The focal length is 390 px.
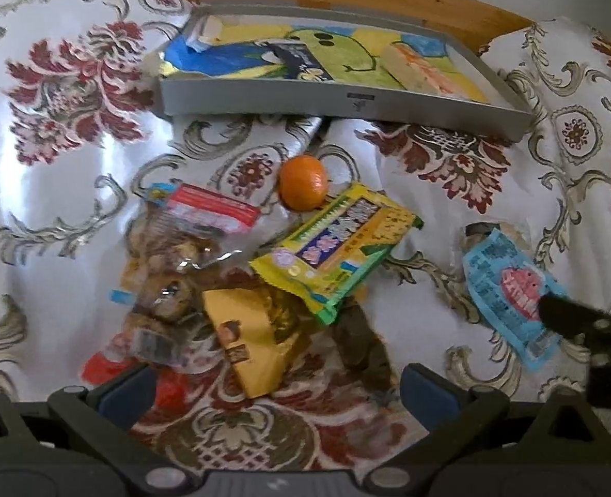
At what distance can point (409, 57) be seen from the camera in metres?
0.361

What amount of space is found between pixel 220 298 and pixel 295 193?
0.085 metres

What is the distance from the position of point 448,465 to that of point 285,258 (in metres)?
0.163

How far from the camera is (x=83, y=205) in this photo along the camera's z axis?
23.3cm

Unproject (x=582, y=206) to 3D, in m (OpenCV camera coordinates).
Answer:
(0.264, -0.044, 0.293)

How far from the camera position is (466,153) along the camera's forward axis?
302 millimetres

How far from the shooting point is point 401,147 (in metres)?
0.306

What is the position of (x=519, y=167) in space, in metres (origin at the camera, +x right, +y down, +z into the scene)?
(0.195, -0.076, 0.304)

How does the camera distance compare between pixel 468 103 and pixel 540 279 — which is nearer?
pixel 540 279

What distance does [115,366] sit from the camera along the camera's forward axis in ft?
0.579

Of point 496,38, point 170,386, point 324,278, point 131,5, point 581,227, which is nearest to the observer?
point 170,386

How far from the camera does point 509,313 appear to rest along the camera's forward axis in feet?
0.718

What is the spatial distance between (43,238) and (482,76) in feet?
1.574

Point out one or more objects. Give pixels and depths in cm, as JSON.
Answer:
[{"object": "yellow box", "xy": [250, 333], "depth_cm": 19.3}, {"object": "floral cloth", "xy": [16, 203], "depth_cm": 20.5}, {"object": "tray", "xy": [342, 105], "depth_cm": 30.5}, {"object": "tangerine", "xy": [303, 182], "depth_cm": 24.4}, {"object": "yellow-green packet", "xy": [338, 251], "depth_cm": 22.2}]

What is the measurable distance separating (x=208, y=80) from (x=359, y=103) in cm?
12.4

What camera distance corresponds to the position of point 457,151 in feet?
0.988

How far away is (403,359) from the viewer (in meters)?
0.204

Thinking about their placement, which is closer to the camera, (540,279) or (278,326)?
(278,326)
